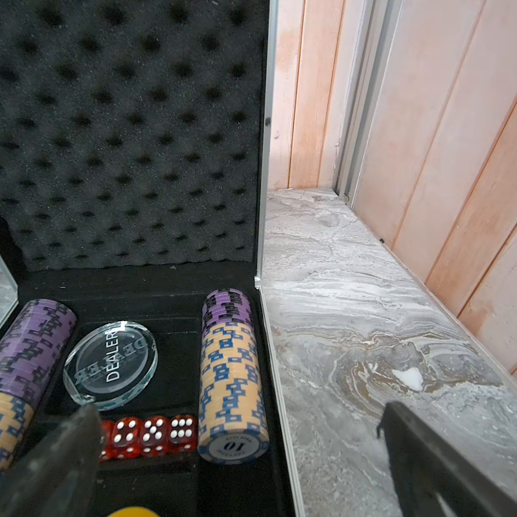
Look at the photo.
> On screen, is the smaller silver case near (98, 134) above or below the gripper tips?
above
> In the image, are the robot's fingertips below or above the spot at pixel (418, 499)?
above
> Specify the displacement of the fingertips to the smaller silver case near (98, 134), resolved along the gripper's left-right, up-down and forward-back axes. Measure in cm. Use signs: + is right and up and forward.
(-9.8, 6.9, 14.0)
